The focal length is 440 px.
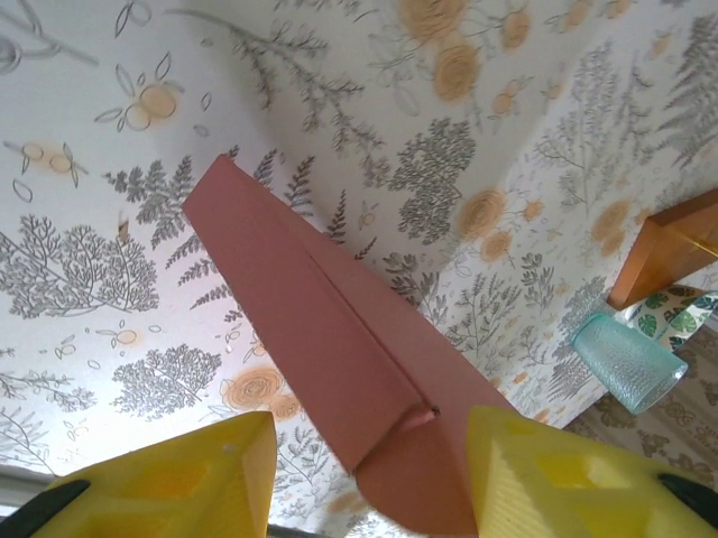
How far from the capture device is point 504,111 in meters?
0.258

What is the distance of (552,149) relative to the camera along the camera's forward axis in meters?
0.299

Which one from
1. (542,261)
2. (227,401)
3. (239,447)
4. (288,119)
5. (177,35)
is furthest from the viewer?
(542,261)

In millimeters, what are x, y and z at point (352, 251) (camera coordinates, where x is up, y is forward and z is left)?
(11, 265, 6)

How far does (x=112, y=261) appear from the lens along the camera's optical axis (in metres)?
0.197

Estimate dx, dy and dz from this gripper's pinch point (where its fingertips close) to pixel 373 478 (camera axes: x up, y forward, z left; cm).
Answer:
(-1.6, 1.1, -0.1)

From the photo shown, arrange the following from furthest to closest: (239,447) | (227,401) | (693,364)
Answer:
(693,364), (227,401), (239,447)

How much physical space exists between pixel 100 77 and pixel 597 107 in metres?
0.294

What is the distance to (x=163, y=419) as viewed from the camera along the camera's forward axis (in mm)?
272

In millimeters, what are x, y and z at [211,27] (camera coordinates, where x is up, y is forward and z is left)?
(91, 163, 57)

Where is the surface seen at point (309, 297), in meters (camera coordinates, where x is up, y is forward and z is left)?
(-0.008, 0.128, 0.016)

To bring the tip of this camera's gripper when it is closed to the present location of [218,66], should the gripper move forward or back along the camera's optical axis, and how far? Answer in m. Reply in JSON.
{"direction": "forward", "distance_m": 0.078}

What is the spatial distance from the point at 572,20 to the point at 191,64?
0.681ft

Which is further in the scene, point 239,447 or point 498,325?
point 498,325

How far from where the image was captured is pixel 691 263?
0.520 metres

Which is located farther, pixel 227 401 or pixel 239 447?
pixel 227 401

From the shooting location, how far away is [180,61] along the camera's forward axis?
16.4 centimetres

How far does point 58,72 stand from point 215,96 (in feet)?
0.174

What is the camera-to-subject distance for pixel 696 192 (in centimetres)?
45.2

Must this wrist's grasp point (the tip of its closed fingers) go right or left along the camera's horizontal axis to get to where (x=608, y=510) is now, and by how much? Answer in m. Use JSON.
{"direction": "right", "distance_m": 0.031}

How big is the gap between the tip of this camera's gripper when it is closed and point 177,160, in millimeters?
146

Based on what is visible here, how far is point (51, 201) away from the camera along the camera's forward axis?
0.171 meters

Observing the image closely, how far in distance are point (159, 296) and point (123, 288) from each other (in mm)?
17

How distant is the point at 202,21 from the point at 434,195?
6.24 inches

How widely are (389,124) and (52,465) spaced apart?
27.2 centimetres

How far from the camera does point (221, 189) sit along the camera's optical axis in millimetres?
168

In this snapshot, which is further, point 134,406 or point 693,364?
point 693,364
